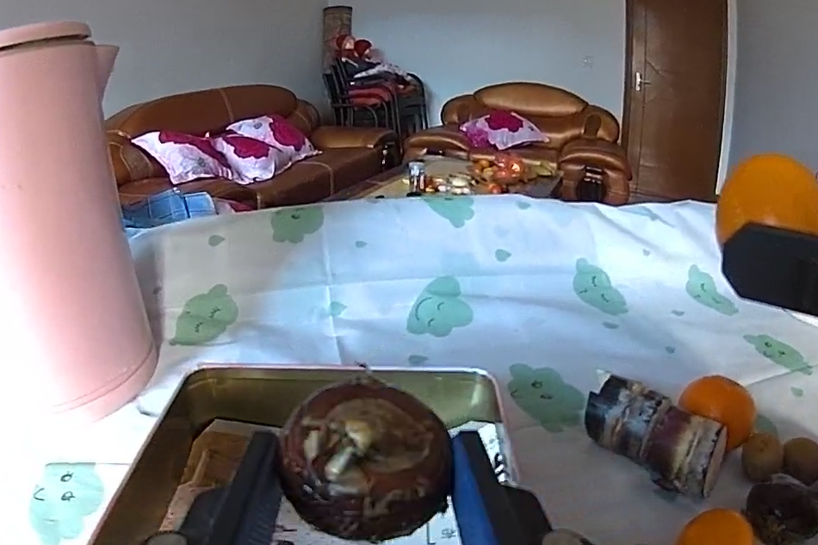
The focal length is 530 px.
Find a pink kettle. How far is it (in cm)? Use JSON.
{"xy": [42, 319], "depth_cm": 25.1}
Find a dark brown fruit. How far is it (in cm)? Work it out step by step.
Pixel: (368, 455)
Opposite edges: (283, 462), (451, 458)
Apparent span = √((451 − 283)² + (462 − 458)²) = 168 px
Actual span ≈ 3.5 cm
Distance from the camera = focal length × actual span ÷ apparent span = 530 × 3.5 ÷ 168 = 11.0 cm
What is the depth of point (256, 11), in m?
3.380
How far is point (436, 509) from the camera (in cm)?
10.6
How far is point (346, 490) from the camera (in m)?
0.098
